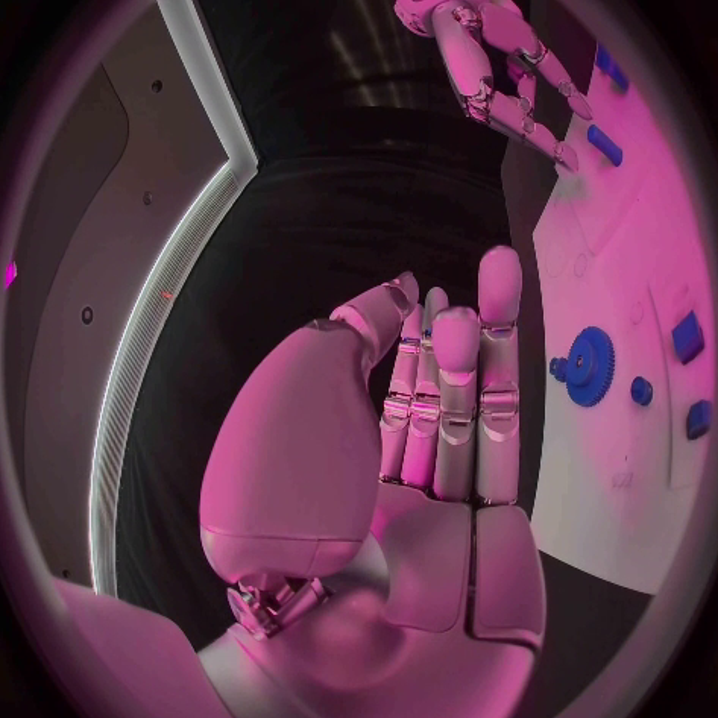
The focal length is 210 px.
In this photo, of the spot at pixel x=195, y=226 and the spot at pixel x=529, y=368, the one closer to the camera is the spot at pixel x=529, y=368.
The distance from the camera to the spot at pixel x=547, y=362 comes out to 214 millimeters.
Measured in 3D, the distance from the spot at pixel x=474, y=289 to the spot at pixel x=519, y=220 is 354 millimeters.
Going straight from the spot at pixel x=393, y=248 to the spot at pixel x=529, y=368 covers 640 millimeters.
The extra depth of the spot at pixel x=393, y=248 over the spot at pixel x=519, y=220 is 446 millimeters.
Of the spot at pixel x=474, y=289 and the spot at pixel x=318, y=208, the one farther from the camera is the spot at pixel x=318, y=208.
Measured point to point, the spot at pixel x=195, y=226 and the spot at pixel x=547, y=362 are 1527 millimeters apart.
